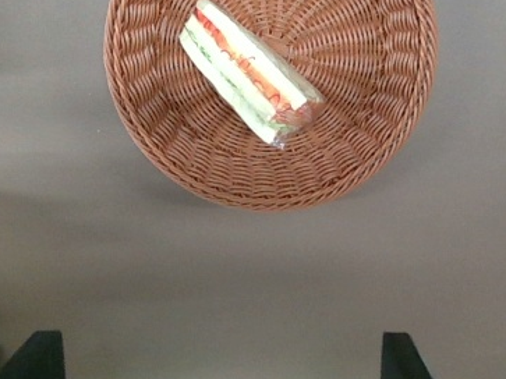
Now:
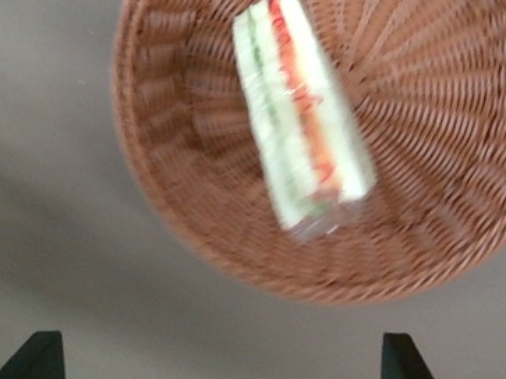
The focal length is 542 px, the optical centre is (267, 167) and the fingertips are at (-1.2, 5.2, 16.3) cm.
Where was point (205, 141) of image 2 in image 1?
[200, 129]
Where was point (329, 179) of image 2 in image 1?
[280, 100]
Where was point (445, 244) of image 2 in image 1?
[392, 117]
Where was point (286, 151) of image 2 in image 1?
[247, 98]
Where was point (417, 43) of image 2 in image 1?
out of view
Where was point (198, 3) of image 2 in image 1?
[151, 38]
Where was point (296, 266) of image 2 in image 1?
[302, 182]
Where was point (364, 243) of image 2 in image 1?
[342, 146]
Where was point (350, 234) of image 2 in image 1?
[330, 145]
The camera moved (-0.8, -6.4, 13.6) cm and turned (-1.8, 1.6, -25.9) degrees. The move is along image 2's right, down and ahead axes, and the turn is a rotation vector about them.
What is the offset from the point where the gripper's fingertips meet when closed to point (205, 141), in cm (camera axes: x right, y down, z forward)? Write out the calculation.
Same point in image 1: (200, 129)
Lens distortion: small
With the camera's turn undone = (200, 129) rotated by (1.8, -1.6, 25.9) degrees = (212, 83)
Disparity in y = 83 - 141 = -58 px
Pixels from centre = 83 - 167 = -84 px
Depth = (focal length · move down - pixels from centre · move ahead) / disparity = (542 · (-6.4) - (-84) · 13.6) / (-58) = (-3468.8 - (-1142.4)) / (-58) = -2326.4 / (-58) = 40.1 cm
Right of the camera = (x - centre x) · depth / focal length = (205 - 267) · 40.1 / 542 = -4.6 cm
Down from the camera = (y - centre y) · depth / focal length = (141 - 167) · 40.1 / 542 = -1.9 cm
Offset = (right, down, depth) - fingertips = (-4.6, -1.9, 40.1) - (-1.2, 5.2, 16.3) = (-3.4, -7.1, 23.8) cm
Between the fingers? no
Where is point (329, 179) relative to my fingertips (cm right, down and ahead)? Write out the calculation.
Same point in image 1: (280, 100)
Lens distortion: small
With the camera's turn undone = (280, 100) rotated by (1.8, -1.6, 25.9) degrees = (297, 92)
Disparity in y = 92 - 179 = -87 px
Pixels from centre = 92 - 167 = -75 px
Depth = (focal length · move down - pixels from centre · move ahead) / disparity = (542 · (-6.4) - (-75) · 13.6) / (-87) = (-3468.8 - (-1020)) / (-87) = -2448.8 / (-87) = 28.1 cm
Right of the camera = (x - centre x) · depth / focal length = (329 - 267) · 28.1 / 542 = 3.2 cm
Down from the camera = (y - centre y) · depth / focal length = (179 - 167) · 28.1 / 542 = 0.6 cm
Offset = (right, down, depth) - fingertips = (3.2, 0.6, 28.1) - (-1.2, 5.2, 16.3) = (4.4, -4.6, 11.8) cm
Between the fingers? no
